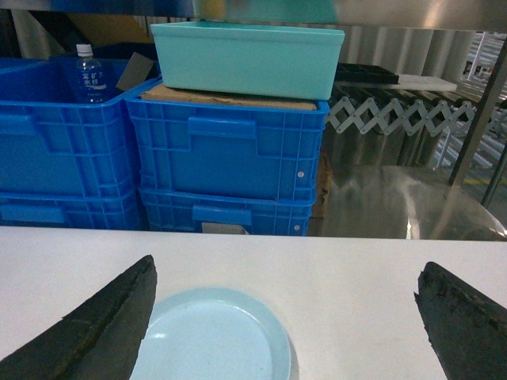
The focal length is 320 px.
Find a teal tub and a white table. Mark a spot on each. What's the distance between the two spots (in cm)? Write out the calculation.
Teal tub: at (246, 57), depth ≈ 51.5 cm
White table: at (356, 270), depth ≈ 48.0 cm
Offset across the image ≈ 37.8 cm
Depth offset = 51.5 - 48.0 = 3.5 cm
Total distance = √(offset across the image² + depth offset²) = √(37.8² + 3.5²) = 38.0 cm
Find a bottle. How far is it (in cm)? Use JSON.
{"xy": [89, 72], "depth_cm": 74.2}
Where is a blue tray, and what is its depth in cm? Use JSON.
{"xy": [213, 337], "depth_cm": 36.9}
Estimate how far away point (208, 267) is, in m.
0.47
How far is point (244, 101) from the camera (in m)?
0.53
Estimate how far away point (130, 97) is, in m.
0.50
